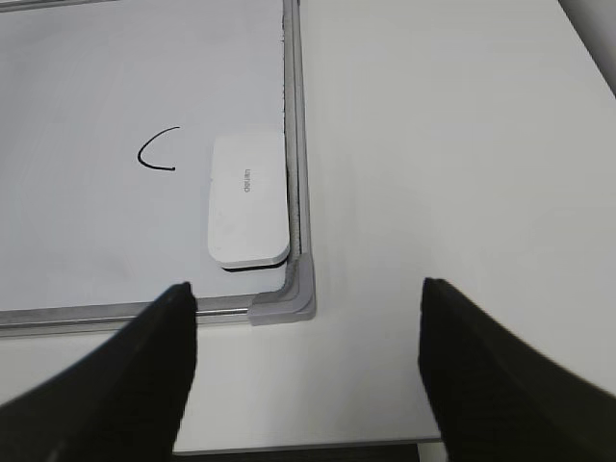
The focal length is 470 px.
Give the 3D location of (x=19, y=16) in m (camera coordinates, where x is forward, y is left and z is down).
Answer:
(0.613, 0.375, -0.254)

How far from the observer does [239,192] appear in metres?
0.369

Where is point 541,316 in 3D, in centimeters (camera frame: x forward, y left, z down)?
(33.4, -16.2, 7.2)

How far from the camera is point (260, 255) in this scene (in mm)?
341

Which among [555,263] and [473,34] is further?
[473,34]

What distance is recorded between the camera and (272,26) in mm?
549

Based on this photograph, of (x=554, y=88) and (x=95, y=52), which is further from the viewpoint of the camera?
(x=95, y=52)

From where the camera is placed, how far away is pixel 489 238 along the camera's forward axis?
0.373 meters

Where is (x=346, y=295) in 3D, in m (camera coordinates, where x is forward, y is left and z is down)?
(0.356, -0.027, 0.062)

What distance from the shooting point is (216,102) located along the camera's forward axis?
479mm

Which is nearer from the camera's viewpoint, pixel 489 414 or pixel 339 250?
pixel 489 414

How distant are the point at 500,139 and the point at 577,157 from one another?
6.4cm

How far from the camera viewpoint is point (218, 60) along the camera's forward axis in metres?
0.521

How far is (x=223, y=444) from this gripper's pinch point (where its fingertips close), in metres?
0.228

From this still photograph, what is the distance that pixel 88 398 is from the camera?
0.233 feet

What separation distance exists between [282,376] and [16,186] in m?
0.308

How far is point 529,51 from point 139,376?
20.79 inches

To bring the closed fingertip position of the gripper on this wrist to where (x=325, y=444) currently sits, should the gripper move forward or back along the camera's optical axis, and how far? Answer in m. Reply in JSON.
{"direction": "forward", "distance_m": 0.180}

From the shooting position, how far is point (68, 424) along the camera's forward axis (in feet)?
0.210

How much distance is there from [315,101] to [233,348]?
0.264m

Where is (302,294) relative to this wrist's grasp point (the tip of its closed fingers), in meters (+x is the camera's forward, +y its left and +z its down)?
(0.221, 0.004, 0.033)

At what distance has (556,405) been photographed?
0.069 meters

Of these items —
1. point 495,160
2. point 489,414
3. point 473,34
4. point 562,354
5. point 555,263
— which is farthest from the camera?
point 473,34

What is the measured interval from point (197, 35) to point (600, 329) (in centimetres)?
49.2

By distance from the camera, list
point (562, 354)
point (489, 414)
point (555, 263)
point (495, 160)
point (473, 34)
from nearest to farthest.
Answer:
1. point (489, 414)
2. point (562, 354)
3. point (555, 263)
4. point (495, 160)
5. point (473, 34)

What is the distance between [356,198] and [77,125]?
0.961 ft

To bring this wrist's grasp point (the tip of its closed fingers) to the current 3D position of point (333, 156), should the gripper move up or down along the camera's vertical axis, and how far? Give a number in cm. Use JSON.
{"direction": "up", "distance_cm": 7.9}
